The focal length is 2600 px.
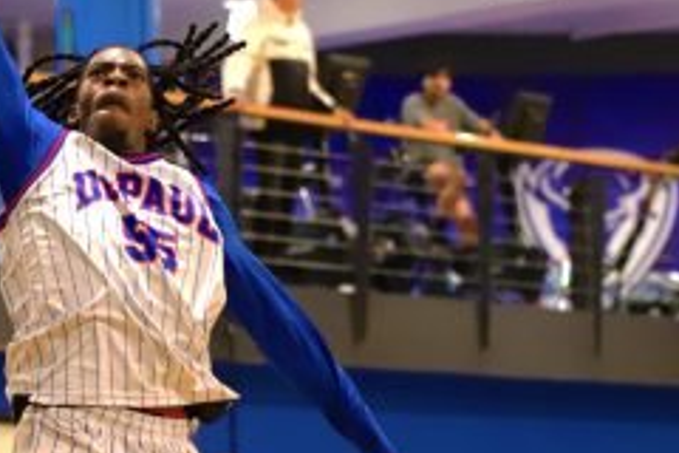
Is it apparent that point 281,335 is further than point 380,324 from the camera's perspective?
No

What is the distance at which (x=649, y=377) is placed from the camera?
1651cm

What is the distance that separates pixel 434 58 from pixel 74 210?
62.8 feet

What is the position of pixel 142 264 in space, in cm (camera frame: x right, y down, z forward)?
(-37, 7, 488)

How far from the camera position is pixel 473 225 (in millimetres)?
16396

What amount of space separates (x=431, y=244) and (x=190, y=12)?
752 centimetres

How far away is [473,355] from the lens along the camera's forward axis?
15.5 metres

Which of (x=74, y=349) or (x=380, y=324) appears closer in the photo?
(x=74, y=349)

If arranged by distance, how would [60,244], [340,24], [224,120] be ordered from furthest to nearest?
[340,24] > [224,120] > [60,244]

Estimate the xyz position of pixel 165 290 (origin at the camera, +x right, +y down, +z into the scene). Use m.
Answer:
(-0.33, 0.12, 4.92)

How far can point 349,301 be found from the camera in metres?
14.7

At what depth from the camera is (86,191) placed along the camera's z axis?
484cm

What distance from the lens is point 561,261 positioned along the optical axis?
52.6 feet

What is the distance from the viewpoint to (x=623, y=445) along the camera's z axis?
17.5 m

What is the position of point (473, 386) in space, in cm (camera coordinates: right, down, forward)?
(85, 101, 1647)

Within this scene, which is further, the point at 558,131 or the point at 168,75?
the point at 558,131

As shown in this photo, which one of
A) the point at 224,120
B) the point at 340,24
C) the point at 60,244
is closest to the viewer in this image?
the point at 60,244

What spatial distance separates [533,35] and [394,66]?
1294mm

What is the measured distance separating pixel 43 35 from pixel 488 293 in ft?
27.6

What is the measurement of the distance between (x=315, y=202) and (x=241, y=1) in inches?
230

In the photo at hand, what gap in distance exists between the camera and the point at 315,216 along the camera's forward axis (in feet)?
49.1

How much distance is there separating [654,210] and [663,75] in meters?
6.66

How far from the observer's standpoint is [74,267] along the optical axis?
15.7ft
